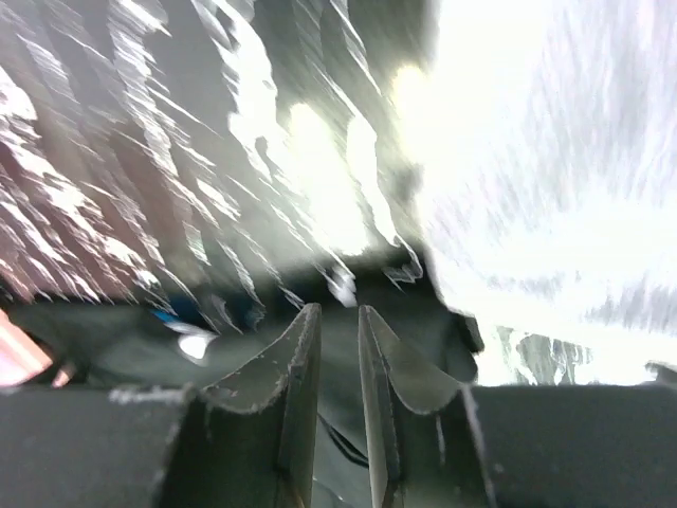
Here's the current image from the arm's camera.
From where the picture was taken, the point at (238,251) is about 24 cm away.
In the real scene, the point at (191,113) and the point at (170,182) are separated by 5 cm, point to point.
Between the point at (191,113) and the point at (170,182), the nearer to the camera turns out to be the point at (191,113).
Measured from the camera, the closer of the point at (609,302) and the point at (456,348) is the point at (609,302).
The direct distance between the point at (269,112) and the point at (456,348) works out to 13 cm.
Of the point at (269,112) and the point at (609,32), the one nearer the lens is the point at (609,32).
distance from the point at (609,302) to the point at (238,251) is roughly 18 cm
